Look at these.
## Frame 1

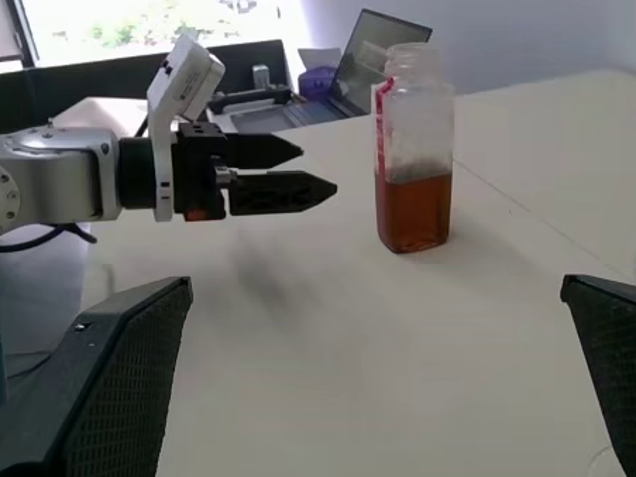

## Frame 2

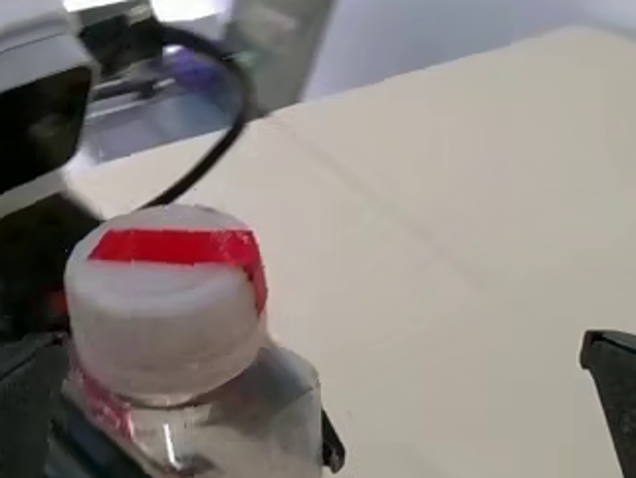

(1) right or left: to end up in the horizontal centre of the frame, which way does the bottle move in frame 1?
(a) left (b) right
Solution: a
